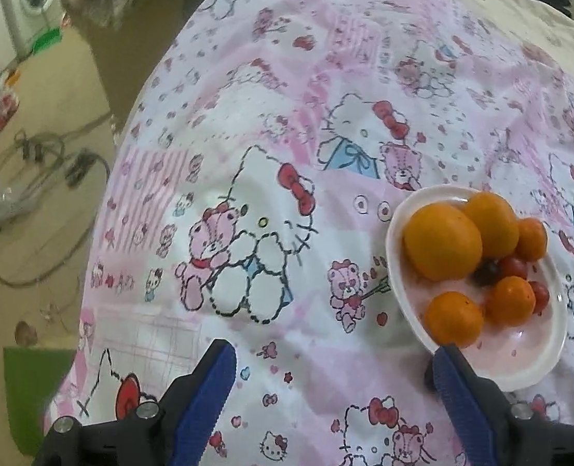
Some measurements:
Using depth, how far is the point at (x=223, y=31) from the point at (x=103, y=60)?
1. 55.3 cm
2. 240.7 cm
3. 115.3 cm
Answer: 1
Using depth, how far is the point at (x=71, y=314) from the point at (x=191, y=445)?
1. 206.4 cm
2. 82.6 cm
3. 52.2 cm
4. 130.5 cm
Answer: 2
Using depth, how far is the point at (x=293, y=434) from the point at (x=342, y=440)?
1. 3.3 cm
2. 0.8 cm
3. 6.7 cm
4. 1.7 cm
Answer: 1
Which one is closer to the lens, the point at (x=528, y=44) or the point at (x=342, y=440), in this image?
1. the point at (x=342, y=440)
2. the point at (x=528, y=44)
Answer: 1
